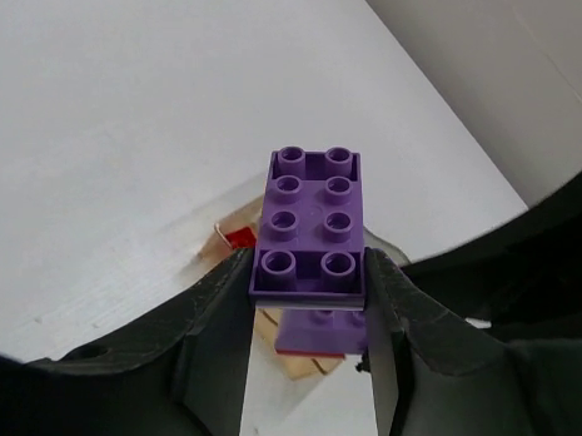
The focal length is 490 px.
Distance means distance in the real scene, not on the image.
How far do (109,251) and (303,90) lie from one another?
1.066 ft

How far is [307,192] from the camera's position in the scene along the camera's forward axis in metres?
0.163

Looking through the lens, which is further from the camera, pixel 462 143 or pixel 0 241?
pixel 462 143

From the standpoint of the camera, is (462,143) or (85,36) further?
(462,143)

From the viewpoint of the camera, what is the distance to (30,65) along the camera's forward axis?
478 millimetres

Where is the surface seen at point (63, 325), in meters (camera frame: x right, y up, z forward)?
(-0.179, -0.084, 0.402)

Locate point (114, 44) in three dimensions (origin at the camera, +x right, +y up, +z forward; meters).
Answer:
(-0.188, 0.186, 0.531)

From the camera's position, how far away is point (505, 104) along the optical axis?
0.768 metres

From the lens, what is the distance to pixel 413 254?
0.602 metres

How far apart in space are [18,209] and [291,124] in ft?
1.008

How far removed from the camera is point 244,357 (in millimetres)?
129

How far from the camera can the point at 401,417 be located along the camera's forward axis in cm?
7.1

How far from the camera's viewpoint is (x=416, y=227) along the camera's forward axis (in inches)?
24.59

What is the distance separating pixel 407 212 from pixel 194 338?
0.571m

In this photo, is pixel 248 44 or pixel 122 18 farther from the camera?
pixel 248 44

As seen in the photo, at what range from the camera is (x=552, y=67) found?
0.692 metres

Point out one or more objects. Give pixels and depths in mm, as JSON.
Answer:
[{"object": "flat purple eight-stud lego brick", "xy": [307, 226], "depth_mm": 150}, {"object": "white table", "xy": [85, 124], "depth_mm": 479}]

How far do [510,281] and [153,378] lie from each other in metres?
0.195
